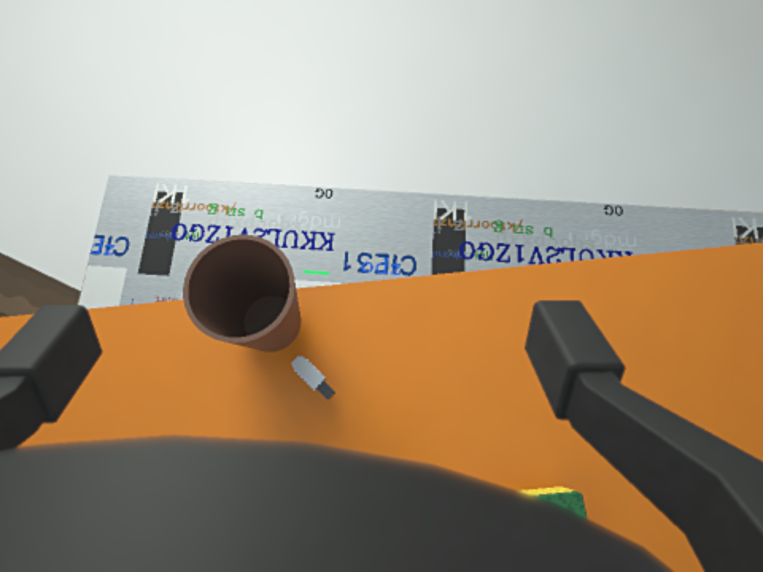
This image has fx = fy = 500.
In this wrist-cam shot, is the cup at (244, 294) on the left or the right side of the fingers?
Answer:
Left.
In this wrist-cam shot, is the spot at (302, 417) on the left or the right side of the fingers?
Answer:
Left.
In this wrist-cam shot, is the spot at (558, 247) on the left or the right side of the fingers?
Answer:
Right.
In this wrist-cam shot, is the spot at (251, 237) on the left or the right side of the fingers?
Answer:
Left.
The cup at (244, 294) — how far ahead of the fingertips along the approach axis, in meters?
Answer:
0.230 m.
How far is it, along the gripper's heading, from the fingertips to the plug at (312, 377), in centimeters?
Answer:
19.4 cm.
